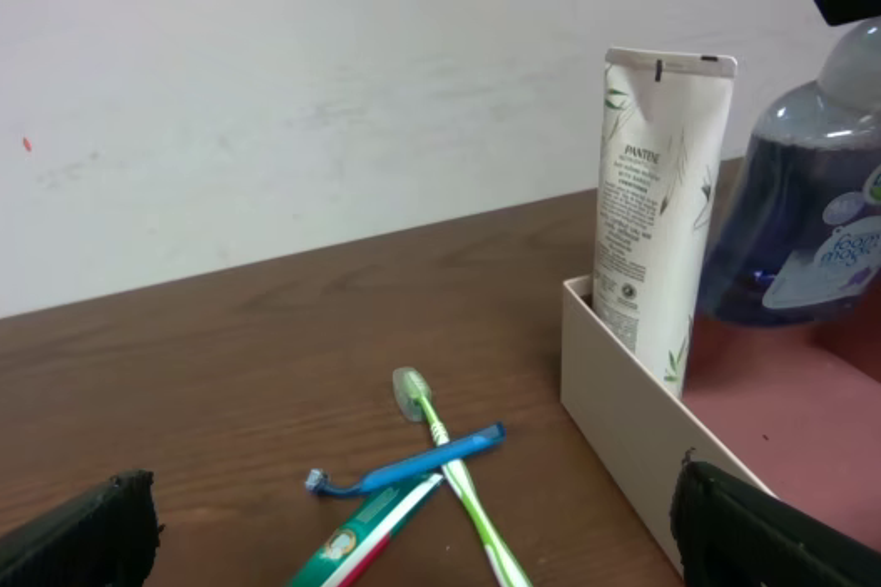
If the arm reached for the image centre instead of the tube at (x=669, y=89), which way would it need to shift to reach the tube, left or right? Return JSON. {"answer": "right"}
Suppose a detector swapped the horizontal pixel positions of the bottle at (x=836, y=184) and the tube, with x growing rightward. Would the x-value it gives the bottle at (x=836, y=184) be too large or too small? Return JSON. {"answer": "too small"}
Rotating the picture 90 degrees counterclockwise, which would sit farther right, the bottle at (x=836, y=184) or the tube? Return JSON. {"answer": "the bottle"}
